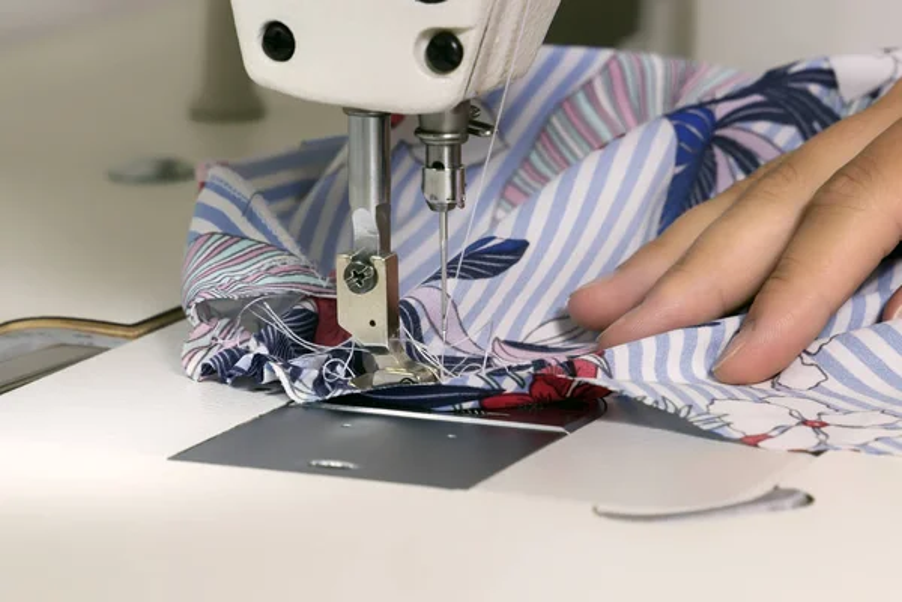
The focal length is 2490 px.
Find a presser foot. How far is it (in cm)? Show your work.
Location: (376, 319)
Edges: (355, 253), (397, 384)
Size in pixels = √((397 - 355)² + (384 - 253)²) = 138 px
Real size ≈ 3.1 cm
Depth = focal length · real size / size in pixels = 2490 · 3.1 / 138 = 55.9 cm
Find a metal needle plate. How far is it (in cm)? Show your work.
Location: (384, 446)
Edges: (173, 458), (597, 413)
Size in pixels = √((597 - 173)² + (458 - 413)²) = 426 px
Real size ≈ 9.0 cm
Depth = focal length · real size / size in pixels = 2490 · 9.0 / 426 = 52.6 cm
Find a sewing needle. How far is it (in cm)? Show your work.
Location: (444, 270)
Edges: (442, 211), (444, 342)
Size in pixels = √((444 - 442)² + (342 - 211)²) = 131 px
Real size ≈ 2.9 cm
Depth = focal length · real size / size in pixels = 2490 · 2.9 / 131 = 55.1 cm
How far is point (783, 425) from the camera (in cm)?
52.2
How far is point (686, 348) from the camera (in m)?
0.553
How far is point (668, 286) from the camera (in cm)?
57.3
